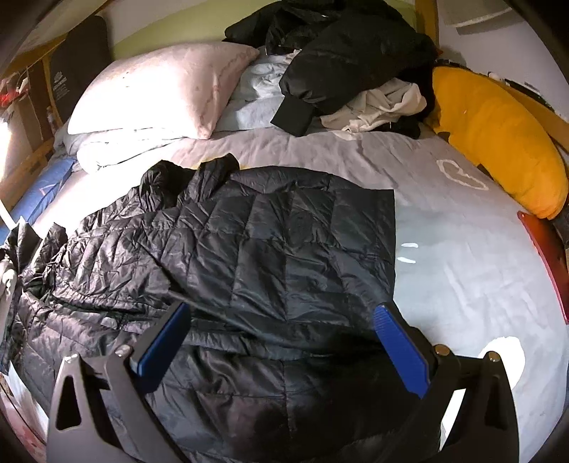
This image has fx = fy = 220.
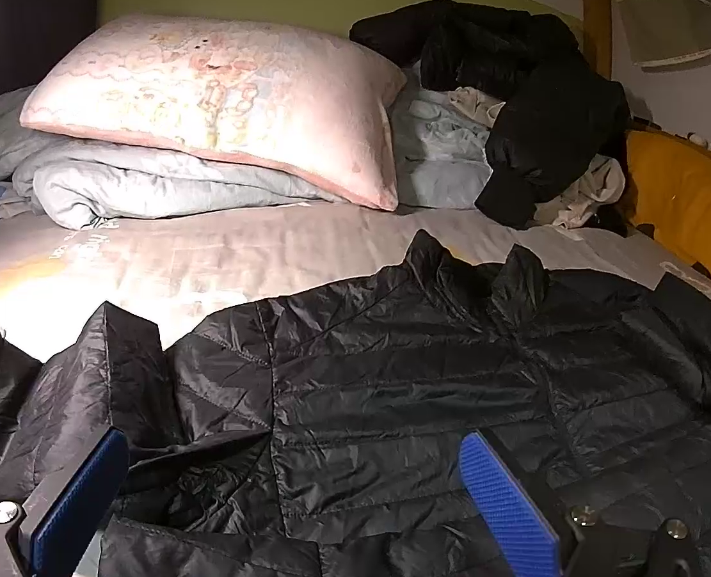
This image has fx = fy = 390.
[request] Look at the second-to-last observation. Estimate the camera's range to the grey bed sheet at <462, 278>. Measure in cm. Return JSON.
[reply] {"estimate_cm": 17.1}
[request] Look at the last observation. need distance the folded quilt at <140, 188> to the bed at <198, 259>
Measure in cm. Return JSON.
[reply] {"estimate_cm": 20.2}
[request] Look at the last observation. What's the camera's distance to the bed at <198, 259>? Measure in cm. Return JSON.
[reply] {"estimate_cm": 46.0}
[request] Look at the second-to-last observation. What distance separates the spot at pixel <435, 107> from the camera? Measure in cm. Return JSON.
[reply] {"estimate_cm": 45.8}
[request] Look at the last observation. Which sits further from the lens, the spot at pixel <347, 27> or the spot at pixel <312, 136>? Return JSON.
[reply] {"estimate": "spot at pixel <347, 27>"}
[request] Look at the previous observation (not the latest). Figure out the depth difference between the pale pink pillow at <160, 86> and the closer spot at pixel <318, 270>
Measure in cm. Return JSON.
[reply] {"estimate_cm": 24.2}
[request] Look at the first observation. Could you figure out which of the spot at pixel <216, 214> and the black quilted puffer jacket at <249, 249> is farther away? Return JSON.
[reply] {"estimate": "spot at pixel <216, 214>"}
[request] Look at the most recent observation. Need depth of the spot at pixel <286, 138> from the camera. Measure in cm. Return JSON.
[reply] {"estimate_cm": 55.9}
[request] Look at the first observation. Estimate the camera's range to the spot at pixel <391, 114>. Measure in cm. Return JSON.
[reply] {"estimate_cm": 45.3}
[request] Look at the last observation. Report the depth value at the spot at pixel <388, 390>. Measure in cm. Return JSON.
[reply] {"estimate_cm": 26.4}
